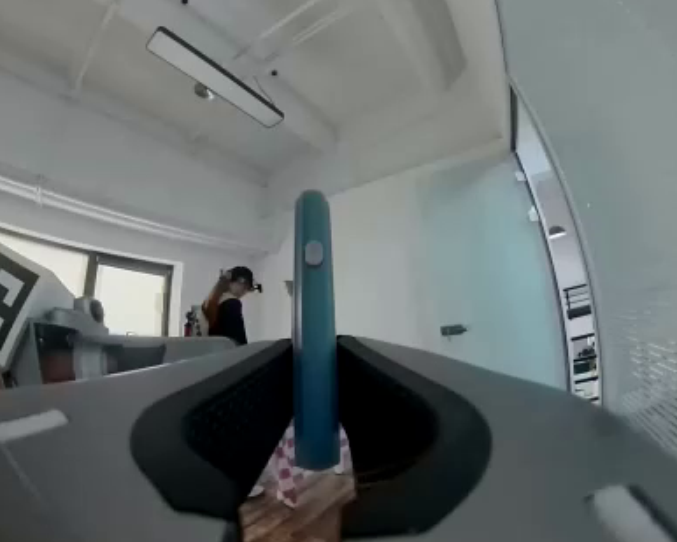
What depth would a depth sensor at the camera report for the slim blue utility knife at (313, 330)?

Looks like 0.10 meters.

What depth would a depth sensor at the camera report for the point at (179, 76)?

Looks like 1.88 meters.

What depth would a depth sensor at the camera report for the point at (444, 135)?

Looks like 2.39 meters.

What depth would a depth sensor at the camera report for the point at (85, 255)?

Looks like 2.08 meters.

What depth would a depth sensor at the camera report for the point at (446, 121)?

Looks like 2.39 meters.

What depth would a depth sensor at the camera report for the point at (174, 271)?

Looks like 2.87 meters.

